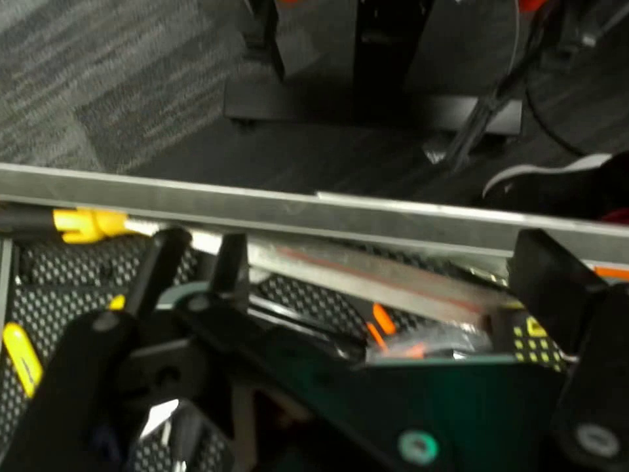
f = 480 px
What distance separates the surface at (96, 143) from the surface at (40, 105)? Tell me briefly. distance from the surface at (96, 143) to the surface at (40, 105) is roughly 0.160 m
In this picture, how far from the camera is the surface at (40, 105)? Tell me briefly. In camera coordinates, the surface at (40, 105) has a depth of 1.053 m.
In this picture, how far from the camera is the surface at (192, 31)? Tell me briefly. Relative to the camera, the surface at (192, 31) sits at a depth of 1.028 m.
